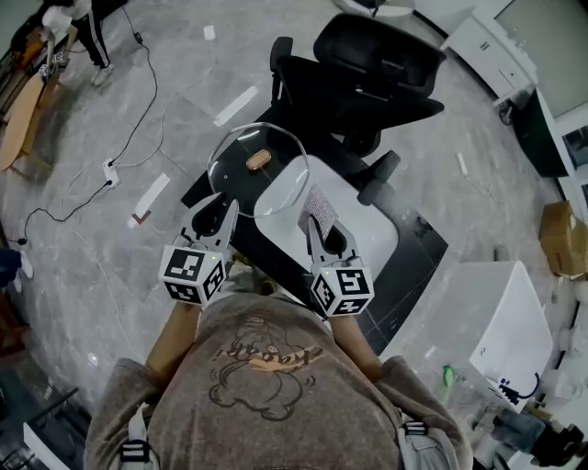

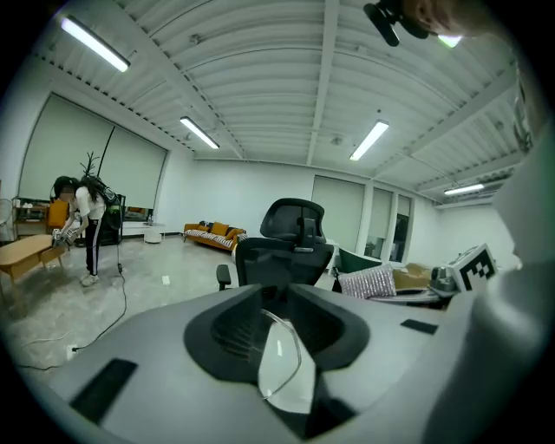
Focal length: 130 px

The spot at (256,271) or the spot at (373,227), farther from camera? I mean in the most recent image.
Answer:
the spot at (373,227)
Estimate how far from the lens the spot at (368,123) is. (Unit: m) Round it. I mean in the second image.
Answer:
1.6 m
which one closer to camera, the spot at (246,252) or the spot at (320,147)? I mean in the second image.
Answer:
the spot at (246,252)
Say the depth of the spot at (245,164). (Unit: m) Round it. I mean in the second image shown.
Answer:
3.7 m
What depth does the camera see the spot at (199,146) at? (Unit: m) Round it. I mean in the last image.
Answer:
3.4 m
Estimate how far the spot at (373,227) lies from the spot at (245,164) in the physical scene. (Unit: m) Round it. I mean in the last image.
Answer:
4.3 m
